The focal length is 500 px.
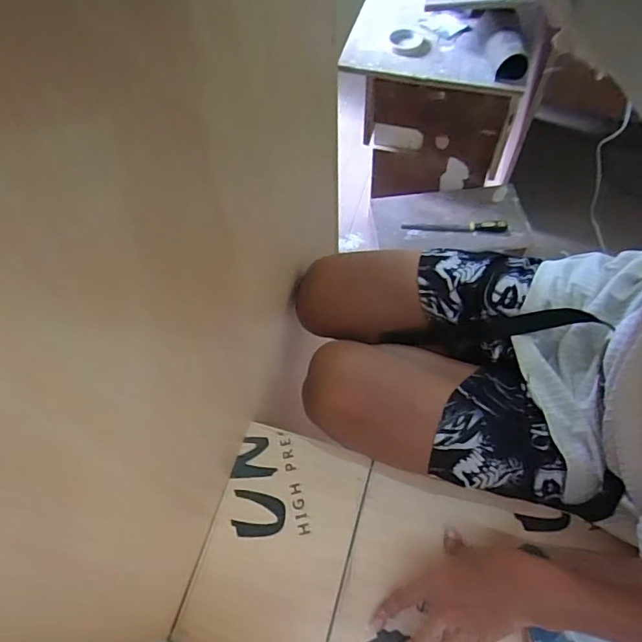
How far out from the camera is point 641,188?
5.637ft

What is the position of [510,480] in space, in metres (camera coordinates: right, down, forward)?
(0.190, 0.160, 0.502)

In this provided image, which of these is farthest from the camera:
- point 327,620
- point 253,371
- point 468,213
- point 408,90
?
point 468,213

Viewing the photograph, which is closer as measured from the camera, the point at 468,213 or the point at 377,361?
the point at 377,361

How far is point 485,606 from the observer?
1.357 feet

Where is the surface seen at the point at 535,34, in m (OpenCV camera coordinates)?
(0.485, -0.647, 1.133)

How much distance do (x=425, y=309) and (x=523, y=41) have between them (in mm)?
894

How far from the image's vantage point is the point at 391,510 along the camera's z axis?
1.756 ft

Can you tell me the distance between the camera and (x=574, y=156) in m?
1.851

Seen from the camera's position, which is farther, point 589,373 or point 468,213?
point 468,213

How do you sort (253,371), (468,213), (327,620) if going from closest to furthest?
(327,620) → (253,371) → (468,213)

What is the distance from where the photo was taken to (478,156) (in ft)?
4.650

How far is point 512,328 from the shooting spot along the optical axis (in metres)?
0.561

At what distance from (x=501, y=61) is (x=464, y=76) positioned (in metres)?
0.083

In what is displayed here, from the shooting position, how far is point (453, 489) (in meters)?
0.544

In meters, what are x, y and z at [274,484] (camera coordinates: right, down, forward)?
(-0.052, 0.181, 0.556)

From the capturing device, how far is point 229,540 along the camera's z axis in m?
0.528

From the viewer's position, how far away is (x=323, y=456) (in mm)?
570

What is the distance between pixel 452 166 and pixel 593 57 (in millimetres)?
1277

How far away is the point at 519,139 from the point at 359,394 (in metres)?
1.157

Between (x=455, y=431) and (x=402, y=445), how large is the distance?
0.181ft

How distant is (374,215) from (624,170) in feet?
2.912
